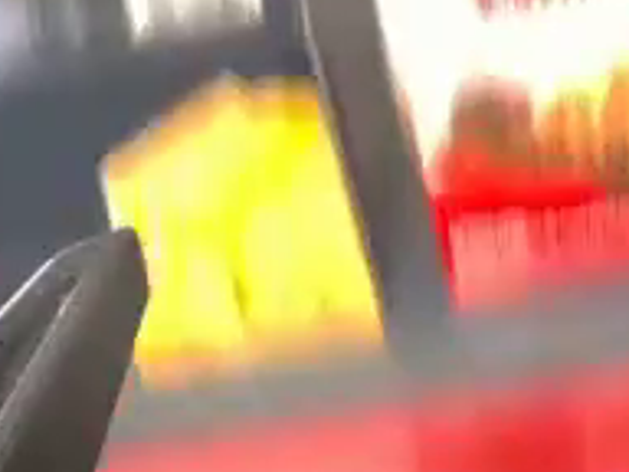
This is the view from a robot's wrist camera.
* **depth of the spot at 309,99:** 10 inches
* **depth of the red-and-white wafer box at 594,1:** 10 inches
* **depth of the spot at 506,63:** 10 inches
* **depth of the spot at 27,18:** 10 inches
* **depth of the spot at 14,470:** 4 inches
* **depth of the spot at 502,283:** 12 inches
